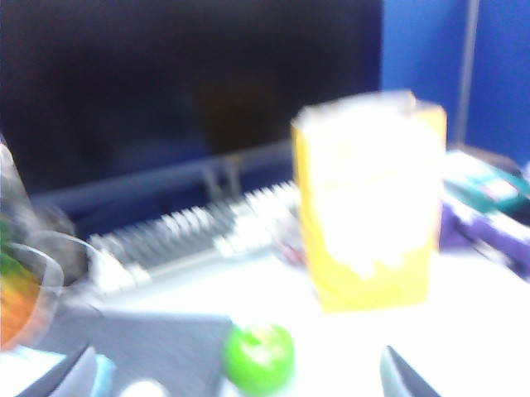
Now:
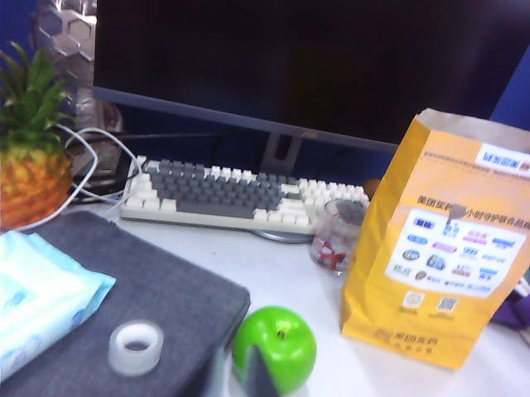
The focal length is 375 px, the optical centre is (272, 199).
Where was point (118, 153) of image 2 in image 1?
[71, 244]
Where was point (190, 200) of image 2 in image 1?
[152, 257]
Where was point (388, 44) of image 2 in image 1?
[262, 56]
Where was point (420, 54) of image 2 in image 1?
[293, 53]
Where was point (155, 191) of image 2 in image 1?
[117, 262]
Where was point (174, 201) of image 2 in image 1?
[138, 263]
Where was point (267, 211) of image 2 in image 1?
[225, 235]
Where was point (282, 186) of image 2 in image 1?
[232, 208]
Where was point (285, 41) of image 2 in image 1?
[172, 91]
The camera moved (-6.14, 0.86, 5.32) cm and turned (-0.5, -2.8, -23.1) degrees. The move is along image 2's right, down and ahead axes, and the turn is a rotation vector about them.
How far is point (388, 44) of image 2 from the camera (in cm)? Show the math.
In image 1: (262, 56)
Lens distortion: small
Corrected for the turn = (262, 56) rotated by (0.5, 2.8, 23.1) degrees = (338, 63)
Parallax in x = 338 − 388 = -50 px
Pixels from centre = 338 − 272 = 66 px
Depth = (focal length × move right − pixels from centre × move ahead) ÷ parallax = (375 × (-6.14) − 66 × 5.32) ÷ (-50) = (-2302.5 − 351.12) ÷ (-50) = -2653.62 ÷ (-50) = 53.1 cm
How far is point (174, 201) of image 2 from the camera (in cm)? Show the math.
In image 1: (138, 263)
Lens distortion: small
Corrected for the turn = (138, 263) rotated by (0.5, 2.8, 23.1) degrees = (145, 206)
Parallax in x = 145 − 174 = -29 px
Pixels from centre = 145 − 272 = -127 px
Depth = (focal length × move right − pixels from centre × move ahead) ÷ parallax = (375 × (-6.14) − (-127) × 5.32) ÷ (-29) = (-2302.5 − (-675.64)) ÷ (-29) = -1626.86 ÷ (-29) = 56.1 cm
